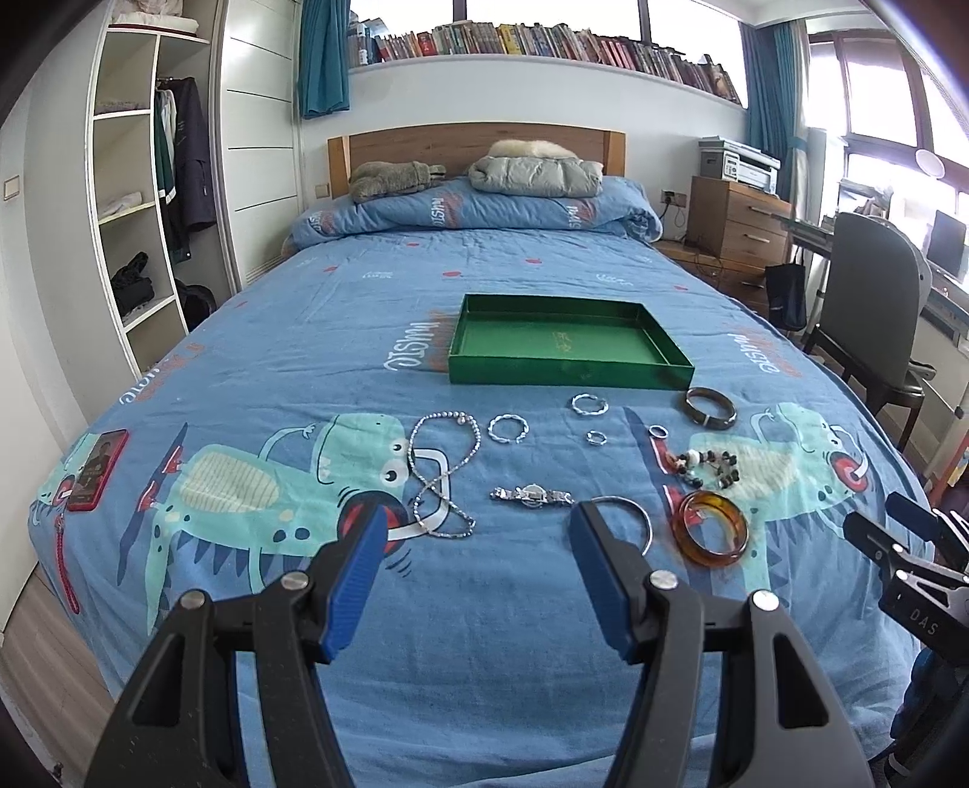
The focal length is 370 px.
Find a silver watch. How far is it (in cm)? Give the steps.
Pixel: (532, 496)
Opposite edges: (491, 495), (570, 495)
Apparent span = 570 - 491 = 79 px
Real span ≈ 6.6 cm
Depth = focal length * real span / apparent span = 370 * 6.6 / 79 = 30.9 cm
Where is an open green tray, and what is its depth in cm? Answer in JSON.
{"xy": [570, 371], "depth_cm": 41.1}
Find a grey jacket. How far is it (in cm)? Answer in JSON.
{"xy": [536, 173], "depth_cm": 125.3}
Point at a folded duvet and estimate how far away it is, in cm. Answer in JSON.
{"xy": [473, 209], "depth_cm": 131.5}
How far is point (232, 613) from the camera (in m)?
0.062
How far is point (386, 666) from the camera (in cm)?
20.0
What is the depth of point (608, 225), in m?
1.359
